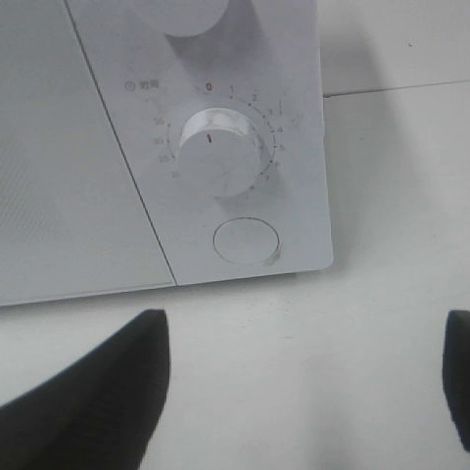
The horizontal offset in the image from the tool tip to the round button is 3.0 centimetres to the left.
Moving straight along its axis, the tool tip reaches the level of the round button after 14.2 centimetres.
